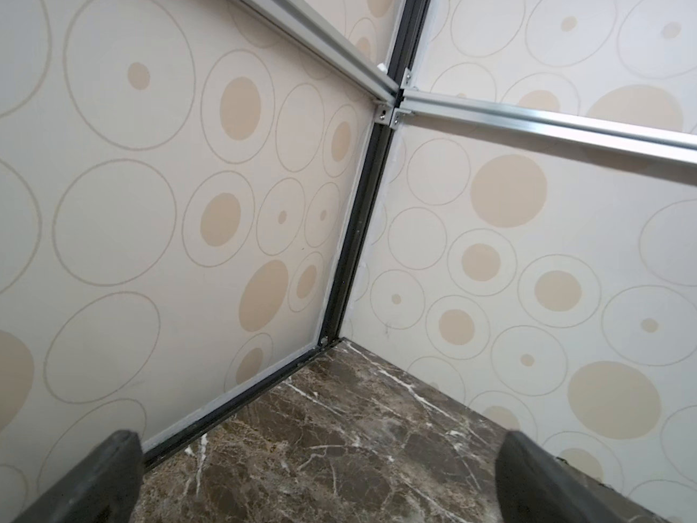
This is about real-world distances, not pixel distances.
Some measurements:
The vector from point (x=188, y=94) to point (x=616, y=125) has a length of 501 mm.
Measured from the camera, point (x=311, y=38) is 377 mm away.
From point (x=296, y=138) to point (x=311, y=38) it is 111 mm.
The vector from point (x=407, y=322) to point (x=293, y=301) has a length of 212 mm.
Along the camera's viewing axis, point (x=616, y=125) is 471 mm out.
